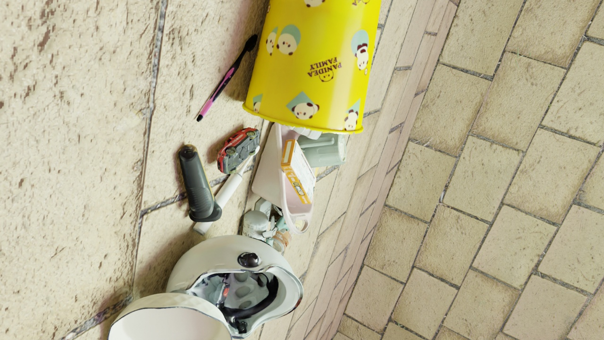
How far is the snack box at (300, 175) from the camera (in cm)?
99.5
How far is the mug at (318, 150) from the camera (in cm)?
102.7
